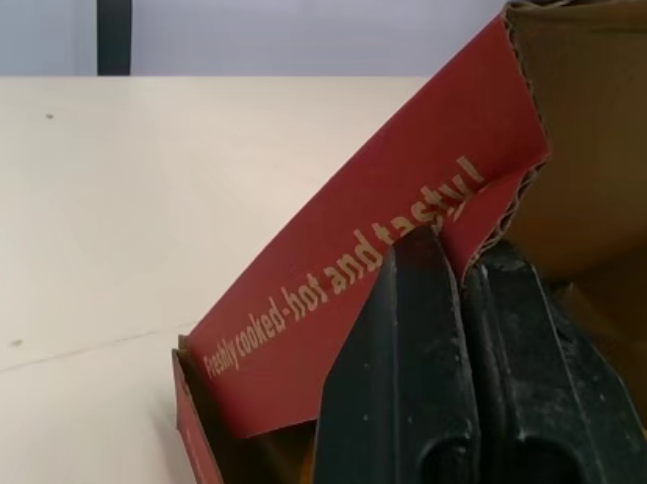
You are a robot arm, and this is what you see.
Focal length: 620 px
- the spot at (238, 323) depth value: 0.174 m
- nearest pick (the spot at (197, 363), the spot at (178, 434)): the spot at (197, 363)
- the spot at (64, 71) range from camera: 0.724 m
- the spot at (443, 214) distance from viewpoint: 0.094 m
